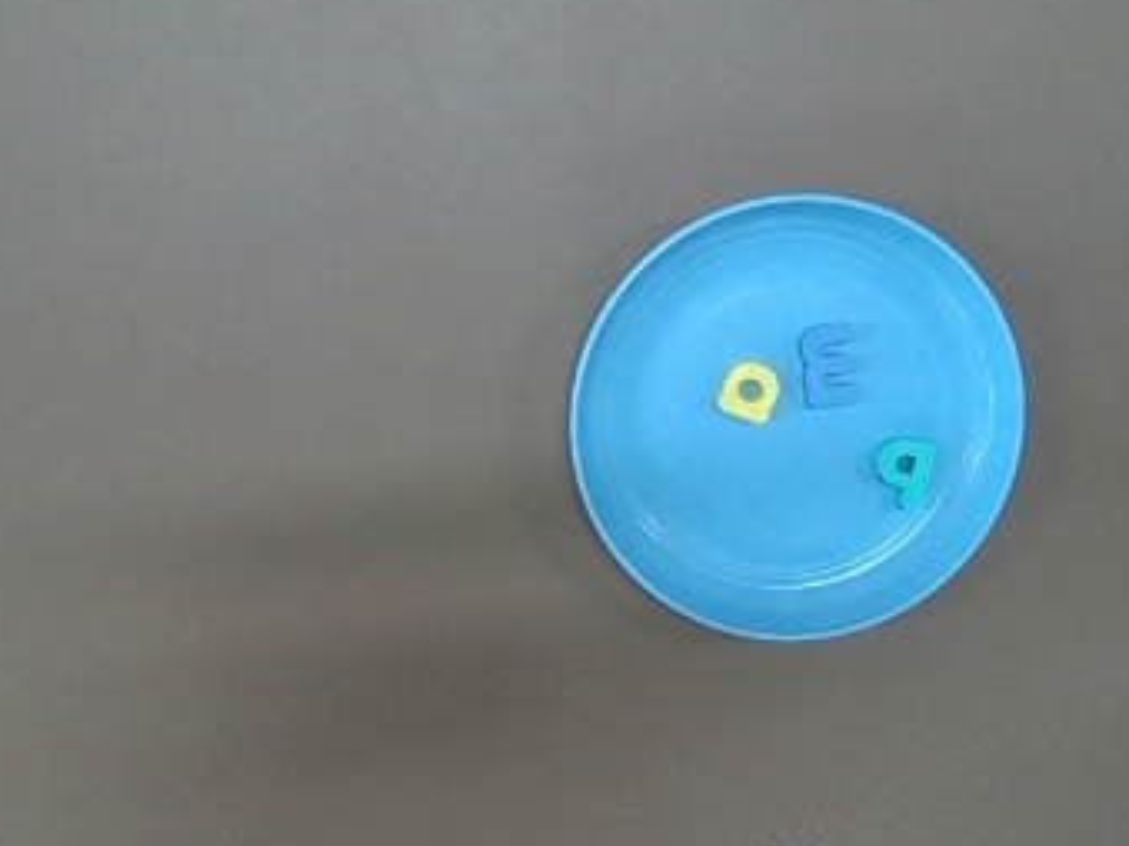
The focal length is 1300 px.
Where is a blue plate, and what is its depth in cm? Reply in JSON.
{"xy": [800, 391], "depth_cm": 57.5}
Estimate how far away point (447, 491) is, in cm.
58.8
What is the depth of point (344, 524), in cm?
59.1
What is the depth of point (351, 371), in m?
0.58
